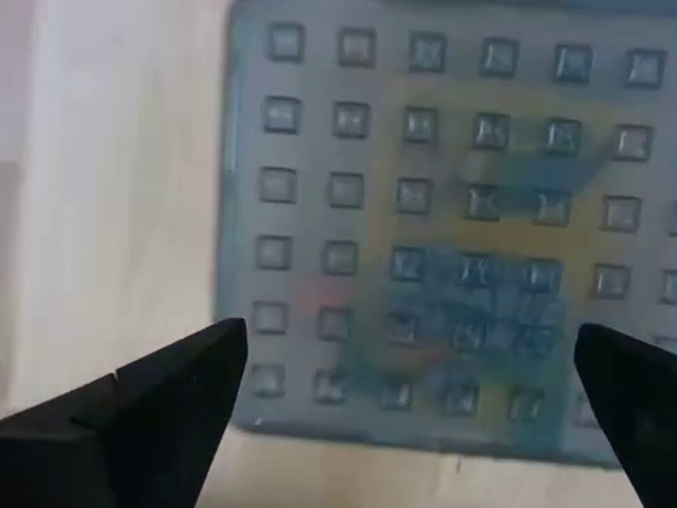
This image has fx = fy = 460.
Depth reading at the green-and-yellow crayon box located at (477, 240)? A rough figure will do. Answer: 16 centimetres
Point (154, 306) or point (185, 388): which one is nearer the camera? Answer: point (185, 388)
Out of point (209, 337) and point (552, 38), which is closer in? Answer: point (209, 337)
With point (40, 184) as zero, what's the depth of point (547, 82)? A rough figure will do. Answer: -4 centimetres
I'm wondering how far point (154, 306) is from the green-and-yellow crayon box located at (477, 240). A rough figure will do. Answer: 13 centimetres
